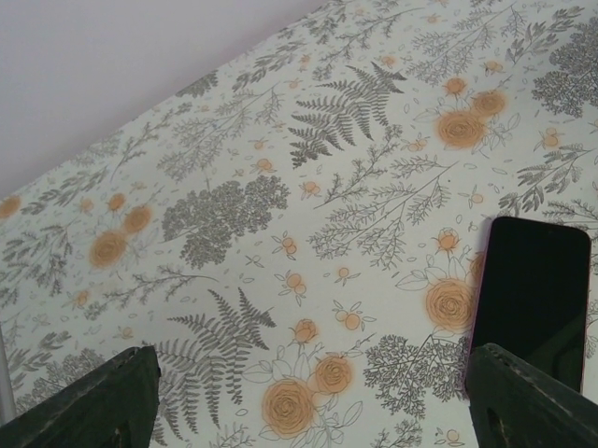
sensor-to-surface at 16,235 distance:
440mm
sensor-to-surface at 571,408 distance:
61mm
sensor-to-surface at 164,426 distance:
312mm
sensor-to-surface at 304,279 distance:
345mm
